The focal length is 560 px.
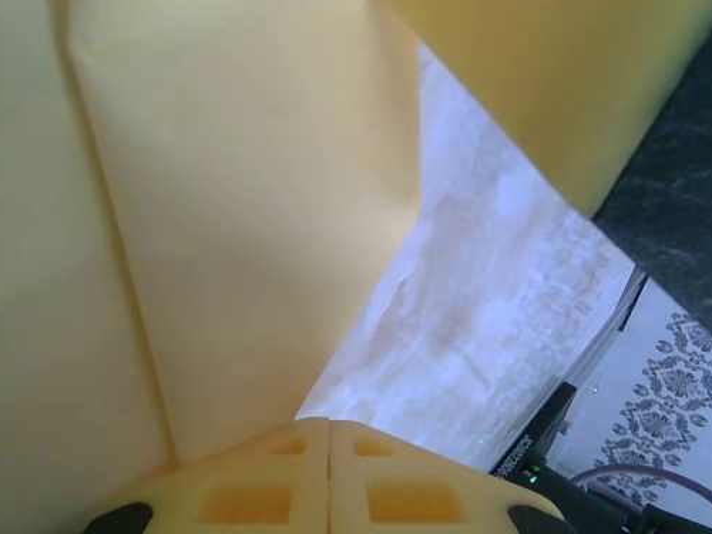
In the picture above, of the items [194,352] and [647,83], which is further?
[194,352]

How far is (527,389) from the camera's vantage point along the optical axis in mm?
297

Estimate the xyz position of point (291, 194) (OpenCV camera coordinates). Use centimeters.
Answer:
(-0.9, -1.0, 7.3)

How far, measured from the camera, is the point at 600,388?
0.64 m

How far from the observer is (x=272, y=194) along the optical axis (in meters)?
0.07

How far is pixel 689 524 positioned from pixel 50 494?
30.5 centimetres

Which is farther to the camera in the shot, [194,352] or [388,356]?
[388,356]

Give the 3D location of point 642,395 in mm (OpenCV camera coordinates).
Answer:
(303, 135, 611)

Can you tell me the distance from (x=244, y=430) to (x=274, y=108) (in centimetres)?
5.2

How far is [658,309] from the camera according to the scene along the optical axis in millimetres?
569

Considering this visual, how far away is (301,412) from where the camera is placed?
0.11m

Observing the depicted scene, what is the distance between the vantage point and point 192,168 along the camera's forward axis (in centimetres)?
5.9

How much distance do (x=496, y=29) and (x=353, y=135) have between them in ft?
0.11

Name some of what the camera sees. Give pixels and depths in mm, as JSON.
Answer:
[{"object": "paper", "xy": [235, 181], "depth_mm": 64}]

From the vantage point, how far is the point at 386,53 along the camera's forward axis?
0.247ft

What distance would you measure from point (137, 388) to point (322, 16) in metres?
0.05

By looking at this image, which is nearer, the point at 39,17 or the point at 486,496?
the point at 39,17

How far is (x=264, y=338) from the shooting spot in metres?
0.08
